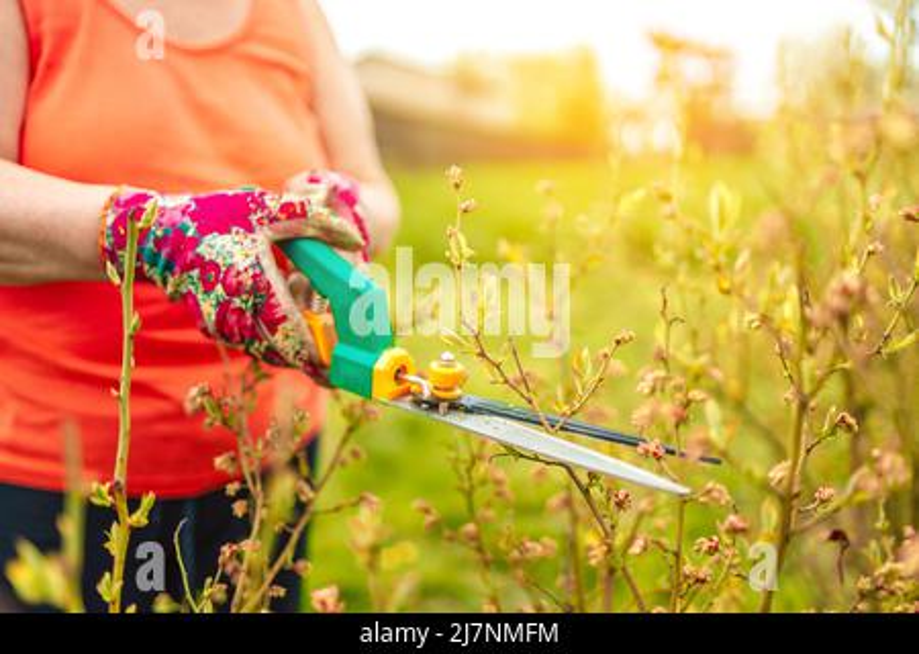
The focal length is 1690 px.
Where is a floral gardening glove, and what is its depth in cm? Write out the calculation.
Location: (229, 262)
Opposite edges: (105, 213), (305, 321)
Size in pixels = √((305 - 105)² + (321 - 213)²) = 227 px
Actual size ≈ 15.5 cm
Distance from the camera = focal length · actual size / size in pixels = 1690 · 15.5 / 227 = 115.4 cm
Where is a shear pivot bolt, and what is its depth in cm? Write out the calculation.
Location: (446, 379)
Opposite edges: (446, 352), (448, 401)
Size in pixels = √((448 - 446)² + (401 - 352)²) = 49 px
Actual size ≈ 3.2 cm
Distance from the camera = focal length · actual size / size in pixels = 1690 · 3.2 / 49 = 110.4 cm
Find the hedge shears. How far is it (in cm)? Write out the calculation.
Location: (442, 379)
Opposite edges: (282, 248), (687, 493)
Size in pixels = √((687 - 282)² + (493 - 248)²) = 473 px
Actual size ≈ 31.9 cm
Distance from the camera = focal length · actual size / size in pixels = 1690 · 31.9 / 473 = 114.0 cm
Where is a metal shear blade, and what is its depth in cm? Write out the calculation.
Location: (544, 446)
Opposite edges: (387, 401), (689, 491)
Size in pixels = √((689 - 387)² + (491 - 401)²) = 315 px
Actual size ≈ 19.2 cm
Distance from the camera = focal length · actual size / size in pixels = 1690 · 19.2 / 315 = 103.0 cm
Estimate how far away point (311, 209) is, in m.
1.168
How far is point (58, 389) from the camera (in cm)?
121.0
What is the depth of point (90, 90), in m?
1.172
